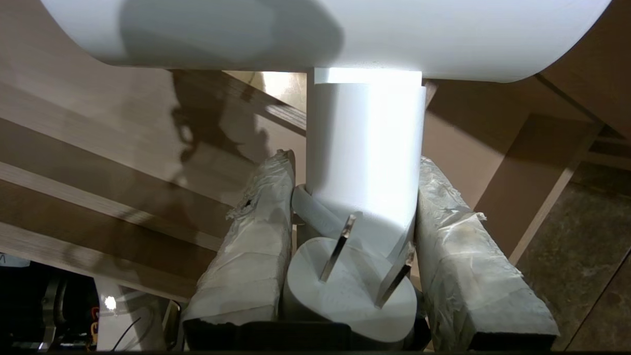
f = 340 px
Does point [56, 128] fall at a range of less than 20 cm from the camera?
No.
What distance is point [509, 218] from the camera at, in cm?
Approx. 53.1 cm.
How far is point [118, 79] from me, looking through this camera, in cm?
Approx. 38.3 cm.
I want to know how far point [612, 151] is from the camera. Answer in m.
Approx. 0.455 m.
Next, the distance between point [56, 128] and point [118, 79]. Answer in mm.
Approx. 86 mm.
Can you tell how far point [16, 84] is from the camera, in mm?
Approx. 356 mm.
